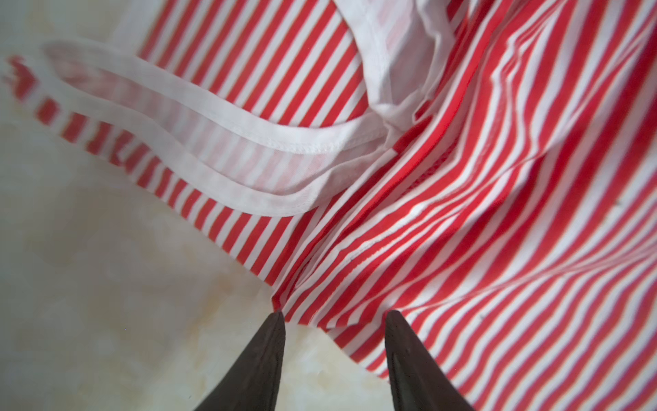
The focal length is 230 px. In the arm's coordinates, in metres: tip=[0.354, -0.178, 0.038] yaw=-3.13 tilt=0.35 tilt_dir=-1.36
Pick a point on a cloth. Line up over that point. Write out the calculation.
Cloth: at (411, 154)
Where the gripper would land: (331, 303)
Error right in the picture ≈ 0.034 m
Error up in the picture ≈ 0.068 m
Picture right, in the arm's axes = (cos(yaw), sin(yaw)) = (cos(-3.13), sin(-3.13)) = (-1.000, -0.012)
Picture up, in the arm's axes = (-sin(yaw), cos(yaw)) = (0.012, -1.000)
Move = error right * picture right + error up * picture up = 0.034 * (-1.000, -0.012) + 0.068 * (0.012, -1.000) = (-0.033, -0.068) m
Goal = tip + move = (0.354, -0.178) + (-0.033, -0.068) = (0.321, -0.246) m
Length of the move = sqrt((-0.033)^2 + (-0.068)^2) = 0.076 m
Already lined up (within 0.02 m)? 0.076 >= 0.02, so no
